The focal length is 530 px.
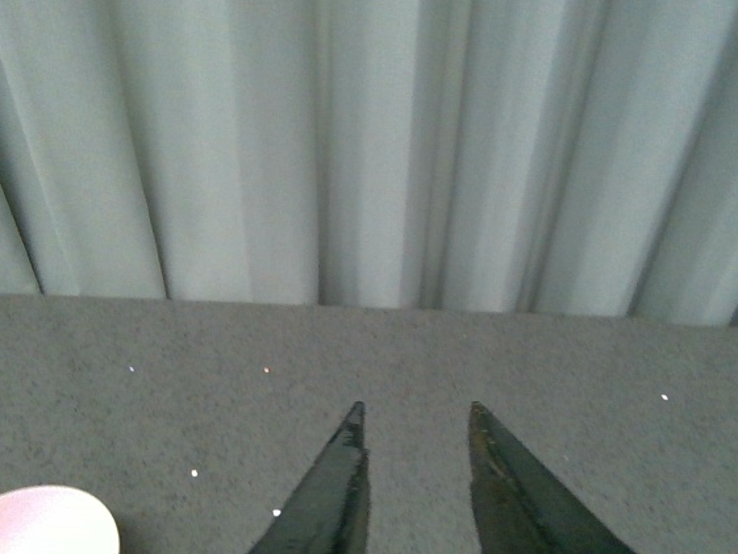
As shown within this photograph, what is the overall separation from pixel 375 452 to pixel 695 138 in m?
0.430

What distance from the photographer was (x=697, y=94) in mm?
471

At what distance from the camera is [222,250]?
0.565m

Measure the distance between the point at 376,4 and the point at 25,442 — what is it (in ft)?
1.517

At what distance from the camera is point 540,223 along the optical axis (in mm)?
579

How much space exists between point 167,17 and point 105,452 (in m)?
0.365

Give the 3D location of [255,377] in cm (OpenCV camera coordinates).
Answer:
(-10.7, 9.5, 49.0)

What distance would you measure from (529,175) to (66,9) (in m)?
0.434

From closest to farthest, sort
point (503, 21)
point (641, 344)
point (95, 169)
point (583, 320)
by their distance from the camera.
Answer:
1. point (503, 21)
2. point (95, 169)
3. point (641, 344)
4. point (583, 320)

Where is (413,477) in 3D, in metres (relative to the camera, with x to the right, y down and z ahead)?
(0.034, 0.154, 0.398)

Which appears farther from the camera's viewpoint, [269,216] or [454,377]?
[269,216]

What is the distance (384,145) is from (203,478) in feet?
1.091

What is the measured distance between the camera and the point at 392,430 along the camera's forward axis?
1.434 feet

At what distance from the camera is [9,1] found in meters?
0.418

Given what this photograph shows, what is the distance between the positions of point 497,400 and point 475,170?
23.6 cm

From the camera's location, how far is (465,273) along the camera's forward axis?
612mm

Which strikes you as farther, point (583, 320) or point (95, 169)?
point (583, 320)

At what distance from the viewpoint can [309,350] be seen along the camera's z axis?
20.69 inches

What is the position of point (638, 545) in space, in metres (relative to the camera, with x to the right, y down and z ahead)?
(0.188, 0.187, 0.356)

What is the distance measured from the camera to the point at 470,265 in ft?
1.981

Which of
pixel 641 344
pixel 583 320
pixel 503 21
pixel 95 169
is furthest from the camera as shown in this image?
pixel 583 320

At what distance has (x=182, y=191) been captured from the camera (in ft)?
1.756

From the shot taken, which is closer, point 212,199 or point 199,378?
point 199,378
